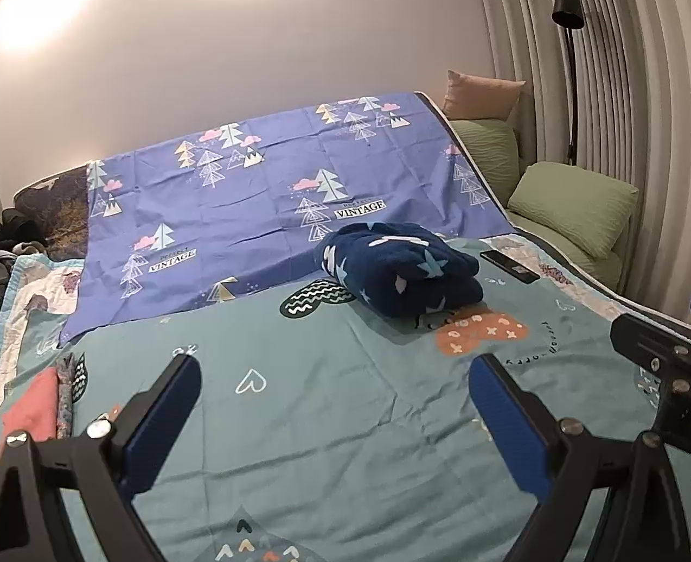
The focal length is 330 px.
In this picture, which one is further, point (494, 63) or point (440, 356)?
point (494, 63)

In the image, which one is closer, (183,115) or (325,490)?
(325,490)

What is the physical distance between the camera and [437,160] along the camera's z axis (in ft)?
3.775

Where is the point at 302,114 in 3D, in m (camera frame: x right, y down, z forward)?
(-0.169, -0.670, 1.220)

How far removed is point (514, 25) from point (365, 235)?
4.648 feet

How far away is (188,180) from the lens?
108.3 centimetres

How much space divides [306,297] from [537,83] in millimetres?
1399

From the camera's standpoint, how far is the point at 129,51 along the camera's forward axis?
3.088ft

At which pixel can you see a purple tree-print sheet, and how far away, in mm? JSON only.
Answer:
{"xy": [267, 183], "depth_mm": 1064}

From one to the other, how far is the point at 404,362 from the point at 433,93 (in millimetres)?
1388

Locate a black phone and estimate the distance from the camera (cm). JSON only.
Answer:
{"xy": [509, 266], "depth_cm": 70.9}

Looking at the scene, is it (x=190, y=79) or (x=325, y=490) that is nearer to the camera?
(x=325, y=490)

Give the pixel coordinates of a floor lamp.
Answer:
(570, 10)

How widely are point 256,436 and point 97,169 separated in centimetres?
127.3

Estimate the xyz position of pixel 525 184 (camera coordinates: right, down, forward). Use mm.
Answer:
(750, -387, 1196)

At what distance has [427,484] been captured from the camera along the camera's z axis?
0.263m

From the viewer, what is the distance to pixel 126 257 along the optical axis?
0.928m

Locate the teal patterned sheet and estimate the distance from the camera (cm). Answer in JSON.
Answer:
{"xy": [337, 411], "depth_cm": 36.5}

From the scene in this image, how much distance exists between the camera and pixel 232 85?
3.754 ft

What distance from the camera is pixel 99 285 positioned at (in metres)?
0.855

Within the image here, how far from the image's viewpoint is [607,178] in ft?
2.777
